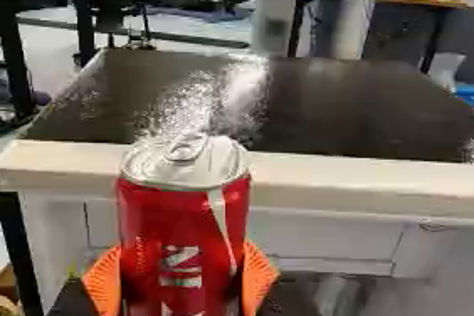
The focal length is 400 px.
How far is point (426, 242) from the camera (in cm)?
41.7
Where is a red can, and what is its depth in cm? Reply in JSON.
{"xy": [185, 185], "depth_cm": 16.1}
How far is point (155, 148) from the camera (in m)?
0.181
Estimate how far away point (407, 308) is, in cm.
49.2
